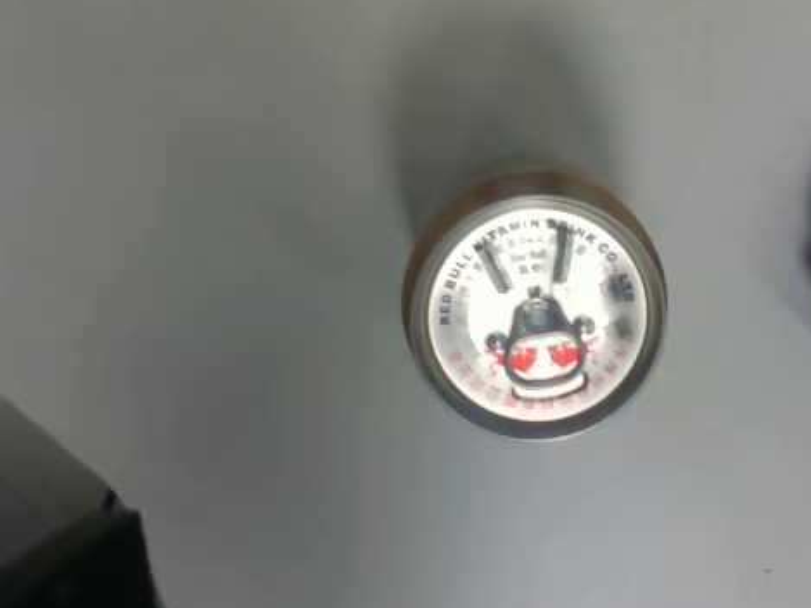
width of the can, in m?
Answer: 0.06 metres or so.
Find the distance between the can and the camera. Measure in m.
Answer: Depth: 0.24 metres.
